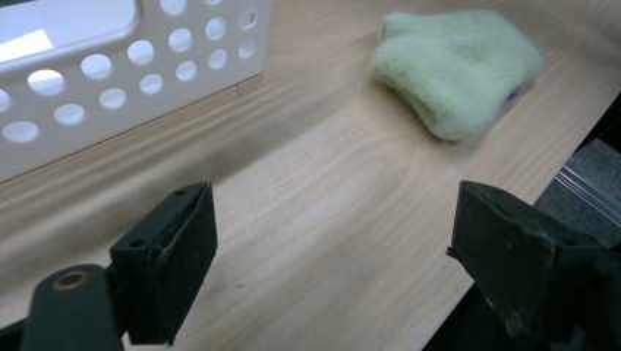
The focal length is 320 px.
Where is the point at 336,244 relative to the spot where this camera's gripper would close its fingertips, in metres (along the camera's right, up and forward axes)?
(0.001, -0.020, 0.014)

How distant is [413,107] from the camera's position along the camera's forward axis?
0.543 ft

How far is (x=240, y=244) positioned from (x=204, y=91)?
7.5cm

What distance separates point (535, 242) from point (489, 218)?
0.01 meters

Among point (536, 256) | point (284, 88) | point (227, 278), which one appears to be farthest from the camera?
point (284, 88)

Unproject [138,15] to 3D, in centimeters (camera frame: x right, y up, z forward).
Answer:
(-5.5, 5.1, 10.0)

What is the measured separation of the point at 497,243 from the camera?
0.251 ft

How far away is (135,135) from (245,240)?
0.07 metres

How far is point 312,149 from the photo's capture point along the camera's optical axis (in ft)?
0.49

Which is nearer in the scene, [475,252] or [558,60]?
[475,252]

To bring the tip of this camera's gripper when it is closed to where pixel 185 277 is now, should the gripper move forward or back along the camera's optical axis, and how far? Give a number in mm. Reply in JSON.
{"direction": "back", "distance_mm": 41}

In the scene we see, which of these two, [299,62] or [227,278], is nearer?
[227,278]

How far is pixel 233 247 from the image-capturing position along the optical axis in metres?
0.12

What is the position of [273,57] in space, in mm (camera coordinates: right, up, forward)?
(-21, 66, 178)

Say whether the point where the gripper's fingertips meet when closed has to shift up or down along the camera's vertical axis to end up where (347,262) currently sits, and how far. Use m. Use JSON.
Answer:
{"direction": "down", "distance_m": 0.027}

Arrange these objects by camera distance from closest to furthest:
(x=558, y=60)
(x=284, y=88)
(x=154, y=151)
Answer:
1. (x=154, y=151)
2. (x=284, y=88)
3. (x=558, y=60)

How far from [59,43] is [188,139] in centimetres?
8.8

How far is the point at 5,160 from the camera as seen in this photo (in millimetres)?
109

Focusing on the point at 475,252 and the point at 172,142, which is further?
the point at 172,142

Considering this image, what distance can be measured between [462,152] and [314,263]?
0.10 meters

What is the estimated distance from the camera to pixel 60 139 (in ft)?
0.39

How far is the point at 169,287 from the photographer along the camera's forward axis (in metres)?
0.06

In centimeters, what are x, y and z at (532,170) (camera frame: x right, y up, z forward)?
(11.7, 0.3, 16.7)

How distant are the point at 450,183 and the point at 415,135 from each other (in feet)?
0.10

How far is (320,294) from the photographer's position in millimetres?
116

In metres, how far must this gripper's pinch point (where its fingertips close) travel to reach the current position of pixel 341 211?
0.02

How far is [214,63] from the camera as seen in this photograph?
139 millimetres
